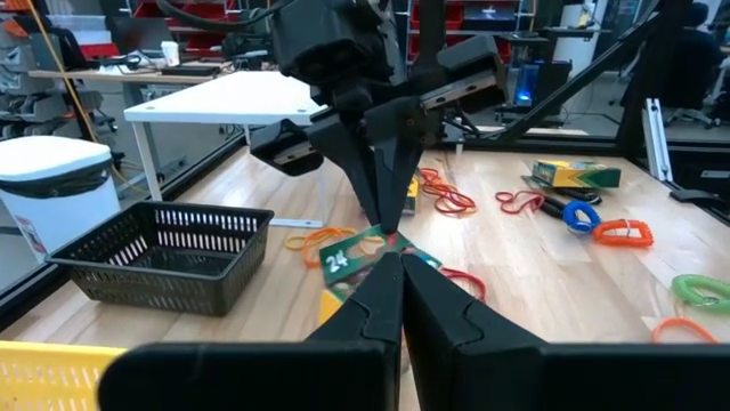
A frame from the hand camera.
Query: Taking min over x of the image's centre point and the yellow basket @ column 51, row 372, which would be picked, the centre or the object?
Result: The object.
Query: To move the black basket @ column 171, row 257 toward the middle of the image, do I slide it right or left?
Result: Right.
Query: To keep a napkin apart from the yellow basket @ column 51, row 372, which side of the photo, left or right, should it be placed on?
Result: Right.
